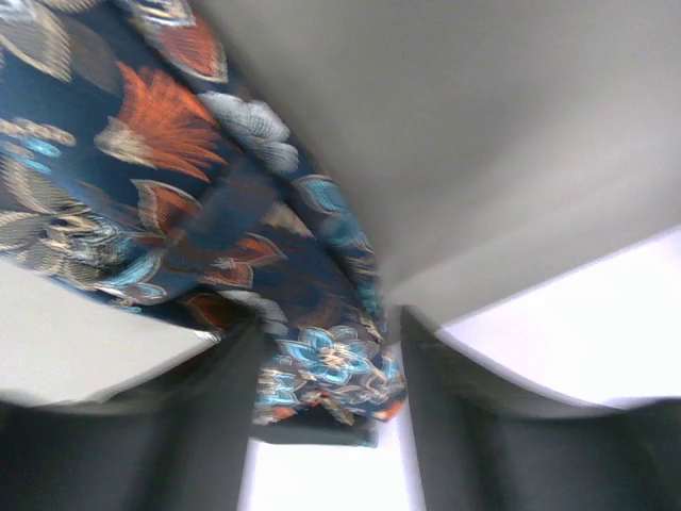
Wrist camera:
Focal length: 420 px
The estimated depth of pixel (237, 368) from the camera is 0.09 metres.
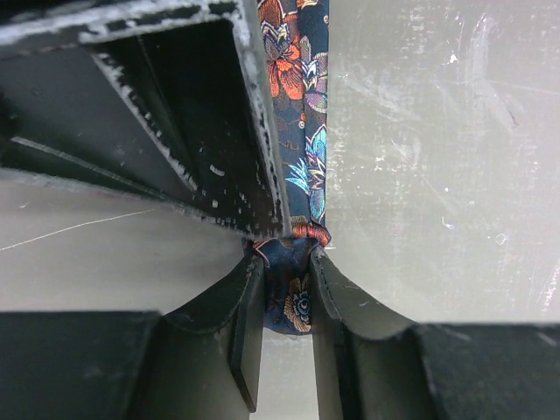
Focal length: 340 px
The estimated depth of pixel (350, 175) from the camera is 0.15 metres.
